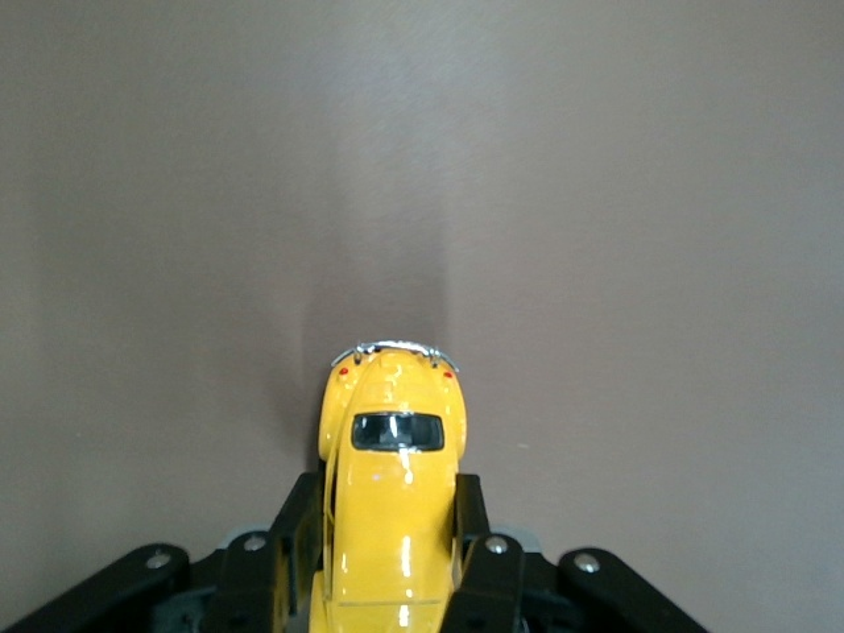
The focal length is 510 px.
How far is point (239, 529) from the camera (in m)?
0.169
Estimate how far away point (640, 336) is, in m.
0.205
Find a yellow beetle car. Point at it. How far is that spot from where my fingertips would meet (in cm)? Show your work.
Where the fingertips would meet: pixel (391, 504), depth ≈ 16.4 cm
Yellow beetle car: pixel (393, 409), depth ≈ 15.0 cm
Forward = object depth - fingertip depth = 15.0 - 16.4 = -1.4 cm
Right of the fingertips ≈ 0.2 cm
Down from the fingertips ≈ -3.3 cm
Total distance = sqrt(forward^2 + right^2 + down^2) = sqrt((-1.4)^2 + 0.2^2 + (-3.3)^2) = 3.6 cm
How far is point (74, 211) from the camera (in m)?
0.166
